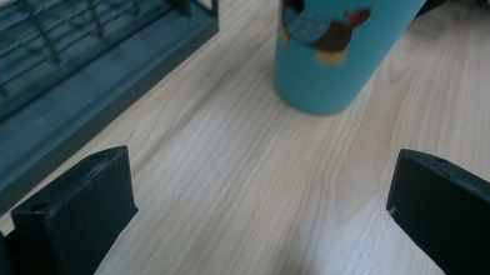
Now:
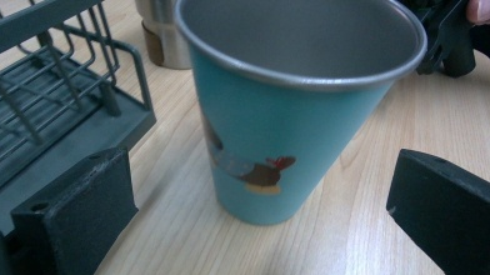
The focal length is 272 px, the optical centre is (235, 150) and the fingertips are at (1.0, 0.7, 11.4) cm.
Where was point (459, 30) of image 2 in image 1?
out of view
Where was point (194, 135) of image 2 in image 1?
[255, 42]
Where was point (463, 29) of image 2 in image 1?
out of view
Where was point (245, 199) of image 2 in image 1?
[309, 76]
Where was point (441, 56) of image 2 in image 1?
out of view
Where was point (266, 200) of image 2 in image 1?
[330, 74]
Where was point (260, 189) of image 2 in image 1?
[328, 57]
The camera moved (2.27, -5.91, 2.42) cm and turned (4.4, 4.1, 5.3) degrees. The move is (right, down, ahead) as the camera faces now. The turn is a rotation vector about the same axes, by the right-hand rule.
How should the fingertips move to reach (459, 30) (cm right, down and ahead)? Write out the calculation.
Match in image 1: out of view, so can't triangulate
Depth ≈ 19.9 cm
Right of the camera ≈ 16.6 cm
Down from the camera ≈ -8.8 cm
From the fingertips = (right, down, depth) − fingertips = (16.6, -8.8, 19.9) − (1.0, 0.7, 11.4) = (15.6, -9.5, 8.5) cm
Is that point where the fingertips would close? no
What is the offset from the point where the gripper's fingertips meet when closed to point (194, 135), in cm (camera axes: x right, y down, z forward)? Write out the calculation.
Match in image 1: (255, 42)
Lens distortion: small
Without the rotation = (255, 42) rotated by (-4.4, -4.1, -5.3) degrees = (226, 65)
Disparity in y = 65 − 135 = -70 px
Pixels from centre = 65 − 150 = -85 px
Depth = (focal length × move down − pixels from centre × move ahead) ÷ disparity = (272 × (-5.91) − (-85) × 2.42) ÷ (-70) = (-1607.52 − (-205.7)) ÷ (-70) = -1401.82 ÷ (-70) = 20.0 cm
Right of the camera = (x − centre x) × depth ÷ focal length = (194 − 235) × 20.0 ÷ 272 = -3.0 cm
Down from the camera = (y − centre y) × depth ÷ focal length = (135 − 150) × 20.0 ÷ 272 = -1.1 cm
From the fingertips = (right, down, depth) − fingertips = (-3.0, -1.1, 20.0) − (1.0, 0.7, 11.4) = (-4.0, -1.8, 8.6) cm
Is that point where the fingertips would close? no
